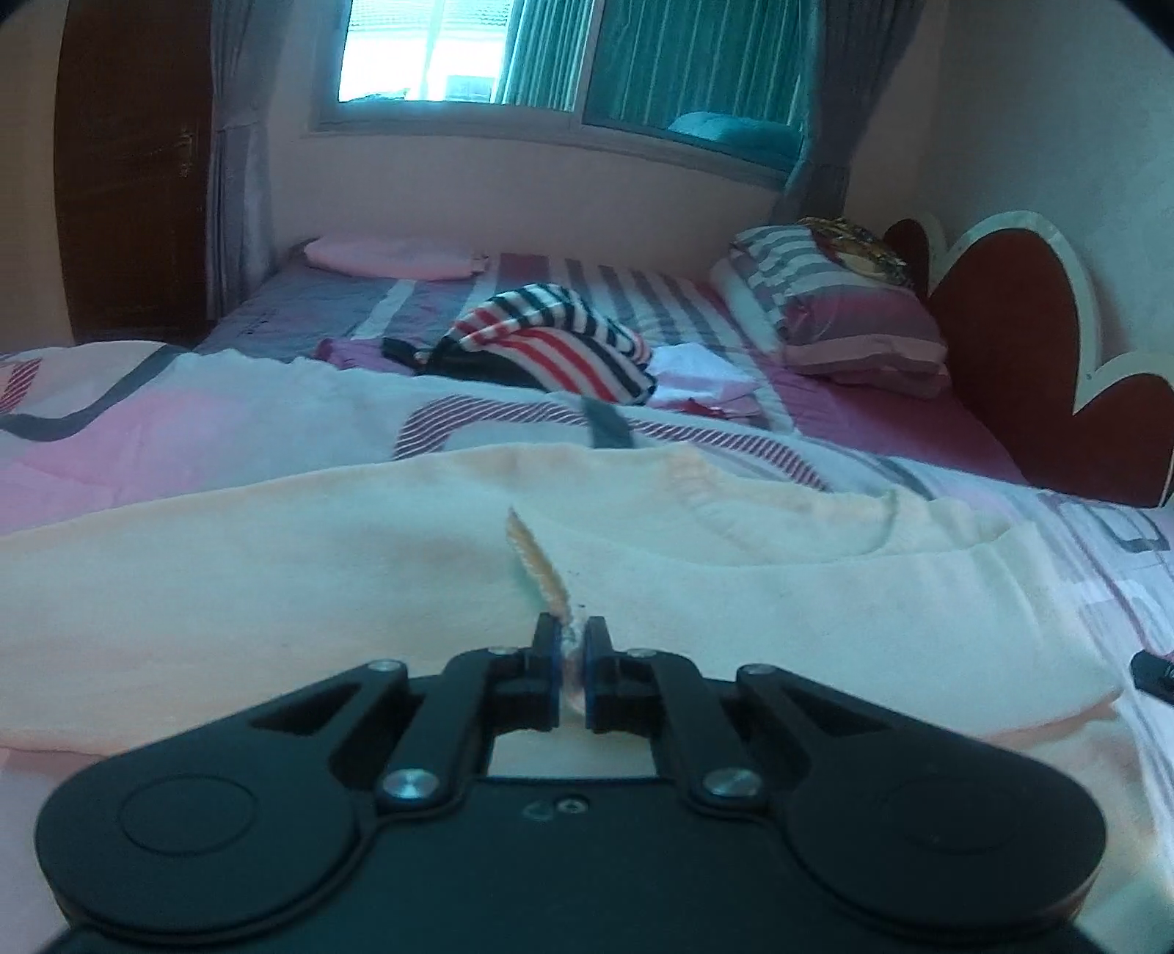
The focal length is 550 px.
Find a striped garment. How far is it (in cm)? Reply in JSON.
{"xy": [536, 336], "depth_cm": 72.6}
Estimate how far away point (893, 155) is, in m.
1.371
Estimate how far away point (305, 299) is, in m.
1.112
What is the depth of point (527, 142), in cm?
140.5
